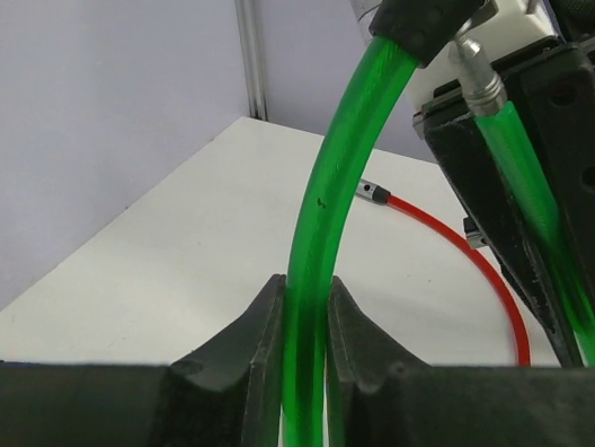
How far off is the spot at pixel [83, 237] from whoever took this picture? No need to be exact.
Answer: Approx. 65 centimetres.
Find out if the spot at pixel [184, 289] is farther than 140 centimetres from the camera
Answer: No.
Can you estimate how far the spot at pixel [245, 274] is from the spot at pixel [285, 360]? No need to be exact.
Answer: Approx. 48 centimetres.
please estimate depth for the spot at pixel [10, 194]
No need to be exact.
Answer: Approx. 54 centimetres.
Is the camera more than 32 centimetres away from the spot at pixel [245, 274]?
Answer: Yes.
The spot at pixel [451, 174] is how far from the camera? No need to be exact.
Answer: Approx. 17 centimetres.
How far away from the viewer does the spot at pixel [204, 376] sit? No need to be exact.
Answer: Approx. 7 centimetres.
If I drew a straight line from the spot at pixel [83, 237] to the spot at pixel [10, 194], how long would it be? No need to be exact.
Answer: Approx. 13 centimetres.
